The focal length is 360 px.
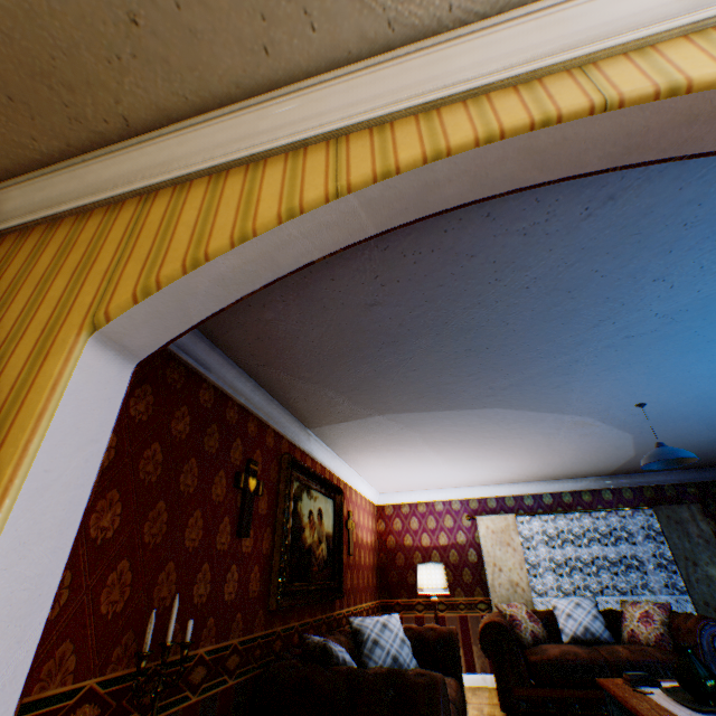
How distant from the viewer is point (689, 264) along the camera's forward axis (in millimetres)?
2186

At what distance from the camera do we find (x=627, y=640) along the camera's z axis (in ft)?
17.3

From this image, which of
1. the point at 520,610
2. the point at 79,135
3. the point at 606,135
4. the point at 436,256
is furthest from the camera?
the point at 520,610

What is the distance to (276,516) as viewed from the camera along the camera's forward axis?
3572 mm

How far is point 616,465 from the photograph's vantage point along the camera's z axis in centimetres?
638

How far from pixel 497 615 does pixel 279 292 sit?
593 cm

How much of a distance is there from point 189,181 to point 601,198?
6.30 ft

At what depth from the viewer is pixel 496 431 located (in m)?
4.67

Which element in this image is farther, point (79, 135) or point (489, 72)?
point (79, 135)

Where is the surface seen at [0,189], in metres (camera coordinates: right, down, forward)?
(-1.62, -0.76, 1.63)

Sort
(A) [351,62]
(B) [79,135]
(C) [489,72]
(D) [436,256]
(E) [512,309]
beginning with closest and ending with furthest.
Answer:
1. (C) [489,72]
2. (A) [351,62]
3. (B) [79,135]
4. (D) [436,256]
5. (E) [512,309]

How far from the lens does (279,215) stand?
1.17 metres

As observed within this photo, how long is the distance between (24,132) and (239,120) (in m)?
0.91

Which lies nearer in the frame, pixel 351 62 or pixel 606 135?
pixel 606 135

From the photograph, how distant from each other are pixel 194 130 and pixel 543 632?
7.45 meters

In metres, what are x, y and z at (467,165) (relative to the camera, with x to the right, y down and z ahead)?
(0.35, -0.62, 1.16)

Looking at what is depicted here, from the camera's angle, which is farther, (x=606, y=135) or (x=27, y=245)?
(x=27, y=245)

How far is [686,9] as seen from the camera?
3.50 feet

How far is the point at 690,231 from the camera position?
6.46 feet

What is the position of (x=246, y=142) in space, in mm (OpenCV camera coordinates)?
(-426, -825, 1371)

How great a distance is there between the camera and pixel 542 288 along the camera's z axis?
91.9 inches

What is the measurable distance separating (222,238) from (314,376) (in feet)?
7.16

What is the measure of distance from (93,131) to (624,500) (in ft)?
29.4
